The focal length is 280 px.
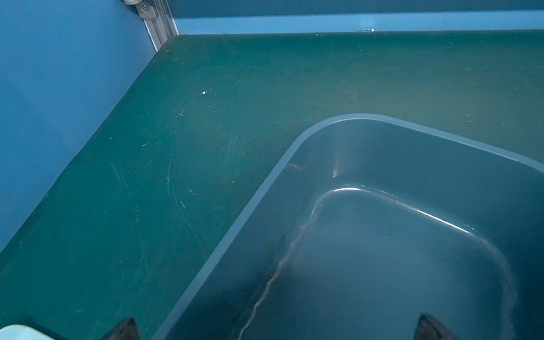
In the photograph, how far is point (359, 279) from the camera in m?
0.181

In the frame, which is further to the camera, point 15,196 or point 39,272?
point 15,196

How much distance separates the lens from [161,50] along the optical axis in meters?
0.380

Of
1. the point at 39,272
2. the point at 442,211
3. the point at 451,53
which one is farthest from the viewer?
the point at 451,53

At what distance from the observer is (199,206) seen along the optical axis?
22.8 centimetres

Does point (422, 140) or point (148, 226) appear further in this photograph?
point (148, 226)

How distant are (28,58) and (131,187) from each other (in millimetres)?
159

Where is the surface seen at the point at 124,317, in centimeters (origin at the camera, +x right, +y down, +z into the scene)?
(-9.5, 8.8, 18.8)

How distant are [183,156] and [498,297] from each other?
0.250 metres

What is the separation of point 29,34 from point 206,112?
17.9 cm

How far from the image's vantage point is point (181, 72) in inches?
13.50

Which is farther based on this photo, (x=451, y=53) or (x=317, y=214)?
(x=451, y=53)

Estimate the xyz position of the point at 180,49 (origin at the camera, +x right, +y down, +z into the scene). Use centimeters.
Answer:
(-12.6, -15.6, 37.5)

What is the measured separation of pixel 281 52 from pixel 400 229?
244 mm

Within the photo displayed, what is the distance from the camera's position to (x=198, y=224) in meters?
0.218

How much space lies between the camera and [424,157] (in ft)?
0.571

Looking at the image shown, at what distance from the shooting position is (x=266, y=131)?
0.266 metres

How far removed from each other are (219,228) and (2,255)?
175 millimetres

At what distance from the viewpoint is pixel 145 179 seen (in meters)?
0.251

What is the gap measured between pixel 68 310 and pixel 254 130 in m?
0.188

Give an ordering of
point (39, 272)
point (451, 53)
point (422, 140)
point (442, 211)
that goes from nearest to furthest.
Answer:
point (422, 140) < point (442, 211) < point (39, 272) < point (451, 53)

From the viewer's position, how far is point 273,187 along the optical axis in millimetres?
167

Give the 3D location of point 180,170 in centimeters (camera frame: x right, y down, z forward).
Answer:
(-8.2, -0.1, 25.2)
